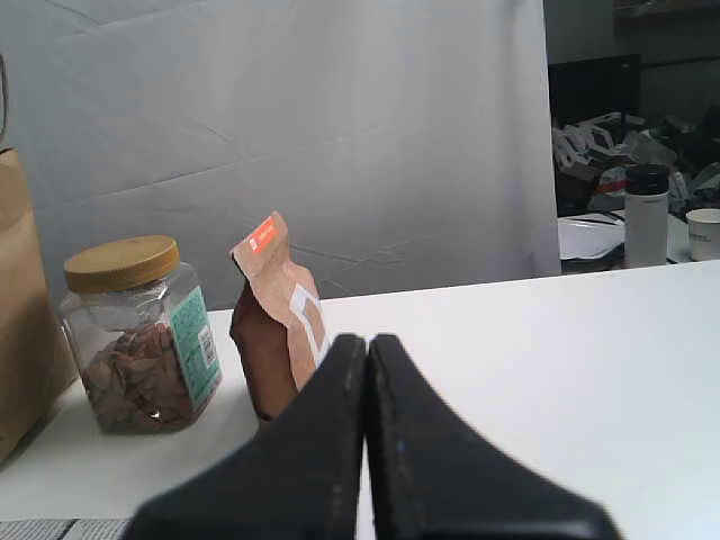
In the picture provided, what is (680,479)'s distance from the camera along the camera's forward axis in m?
0.381

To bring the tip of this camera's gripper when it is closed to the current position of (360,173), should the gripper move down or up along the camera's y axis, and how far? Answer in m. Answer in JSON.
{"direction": "up", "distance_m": 0.160}

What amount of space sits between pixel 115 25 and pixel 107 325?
23.23 inches

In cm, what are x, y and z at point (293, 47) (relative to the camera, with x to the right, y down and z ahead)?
(-10.4, -31.6, 87.8)

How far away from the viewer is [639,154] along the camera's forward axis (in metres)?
3.040

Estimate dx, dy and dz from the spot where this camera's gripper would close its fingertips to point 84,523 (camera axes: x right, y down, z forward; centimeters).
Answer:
(-19.2, 15.8, 26.9)

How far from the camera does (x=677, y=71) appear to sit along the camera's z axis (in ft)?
9.882

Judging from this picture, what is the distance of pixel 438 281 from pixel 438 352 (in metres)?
0.428

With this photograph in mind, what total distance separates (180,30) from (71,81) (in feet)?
0.670

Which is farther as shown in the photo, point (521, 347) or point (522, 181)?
point (522, 181)

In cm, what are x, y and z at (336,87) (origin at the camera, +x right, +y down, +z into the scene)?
(-3.6, -26.0, 89.7)

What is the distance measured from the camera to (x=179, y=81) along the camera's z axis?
2.971 ft

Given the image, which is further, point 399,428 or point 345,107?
point 345,107

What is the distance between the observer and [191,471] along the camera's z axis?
0.458 m

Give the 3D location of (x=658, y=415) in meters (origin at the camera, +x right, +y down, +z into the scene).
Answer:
(0.238, 0.133, 0.445)

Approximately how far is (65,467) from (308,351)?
24.0cm

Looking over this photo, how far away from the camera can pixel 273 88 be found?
2.962ft

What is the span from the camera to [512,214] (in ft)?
3.119

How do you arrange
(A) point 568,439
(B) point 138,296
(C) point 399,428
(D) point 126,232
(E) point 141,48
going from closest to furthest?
(C) point 399,428 → (A) point 568,439 → (B) point 138,296 → (E) point 141,48 → (D) point 126,232

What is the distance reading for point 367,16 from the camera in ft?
2.816

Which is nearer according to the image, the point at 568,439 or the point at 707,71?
the point at 568,439

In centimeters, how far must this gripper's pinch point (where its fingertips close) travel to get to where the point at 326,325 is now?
55.6

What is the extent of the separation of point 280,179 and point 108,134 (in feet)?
0.975

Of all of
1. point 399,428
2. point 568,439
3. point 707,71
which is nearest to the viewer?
point 399,428

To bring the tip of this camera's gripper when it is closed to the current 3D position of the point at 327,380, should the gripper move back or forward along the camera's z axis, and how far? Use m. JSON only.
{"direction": "back", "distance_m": 0.027}

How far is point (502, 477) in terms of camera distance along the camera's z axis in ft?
0.210

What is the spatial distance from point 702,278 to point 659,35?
2.843 m
